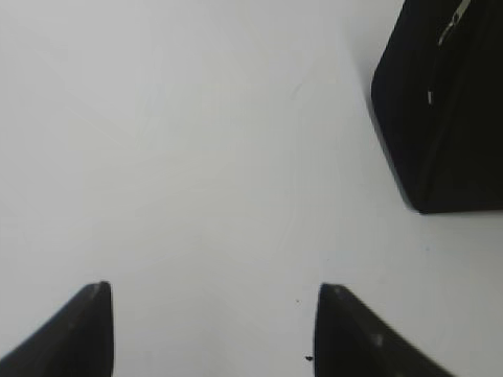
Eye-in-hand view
For a student exercise: find the displacement, in the gripper frame, from the fingertips to the small silver zipper located at <460, 12>. Roughly is fine. right 147 mm, then up 62 mm, then forward 221 mm
